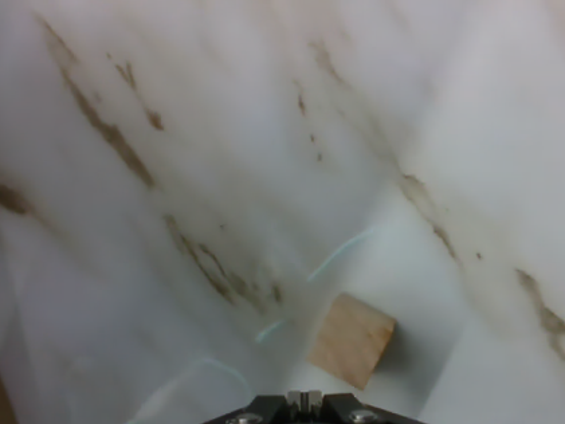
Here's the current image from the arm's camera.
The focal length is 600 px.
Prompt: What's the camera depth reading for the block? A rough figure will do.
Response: roughly 27 cm

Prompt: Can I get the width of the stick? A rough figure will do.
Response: I can't see the stick here.

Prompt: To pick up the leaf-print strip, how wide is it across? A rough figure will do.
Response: I don't see the leaf-print strip anywhere in the frame.

